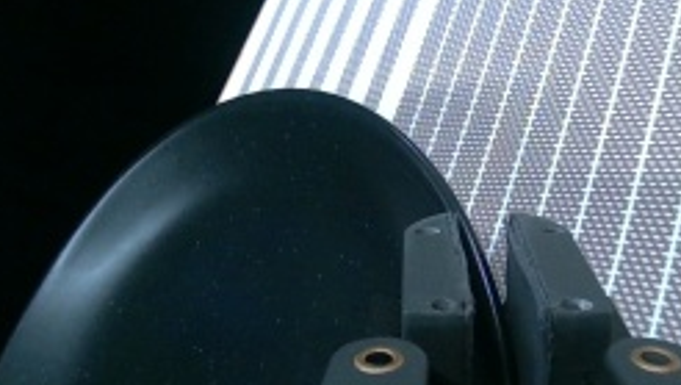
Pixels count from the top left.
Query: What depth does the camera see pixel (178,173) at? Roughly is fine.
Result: 22 centimeters
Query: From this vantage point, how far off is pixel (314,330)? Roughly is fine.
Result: 17 centimeters
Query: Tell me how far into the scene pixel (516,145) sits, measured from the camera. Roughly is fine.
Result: 17 centimeters
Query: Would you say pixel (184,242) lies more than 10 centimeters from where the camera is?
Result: yep
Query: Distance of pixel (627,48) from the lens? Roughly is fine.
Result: 16 centimeters
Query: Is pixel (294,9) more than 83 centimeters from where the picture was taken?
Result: nope
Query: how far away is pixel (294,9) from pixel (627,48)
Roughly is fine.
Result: 21 centimeters
